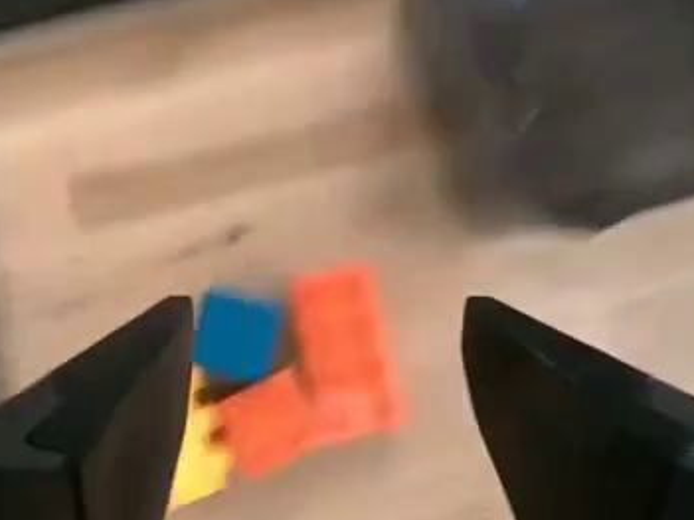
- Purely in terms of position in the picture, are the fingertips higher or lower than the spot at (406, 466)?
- Higher
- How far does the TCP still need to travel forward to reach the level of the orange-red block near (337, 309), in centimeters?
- Approx. 11.8 cm
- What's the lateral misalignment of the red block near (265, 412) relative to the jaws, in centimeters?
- 1.4 cm left
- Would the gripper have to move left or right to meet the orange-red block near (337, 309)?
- Right
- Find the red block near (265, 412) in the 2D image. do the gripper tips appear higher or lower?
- Higher
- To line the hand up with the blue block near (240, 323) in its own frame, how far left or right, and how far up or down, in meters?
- 0.024 m left, 0.061 m down
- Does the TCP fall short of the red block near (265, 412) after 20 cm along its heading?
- No
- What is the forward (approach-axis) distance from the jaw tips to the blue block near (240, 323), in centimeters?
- Approx. 11.1 cm
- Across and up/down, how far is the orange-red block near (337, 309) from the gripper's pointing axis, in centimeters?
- 1.2 cm right, 6.0 cm down
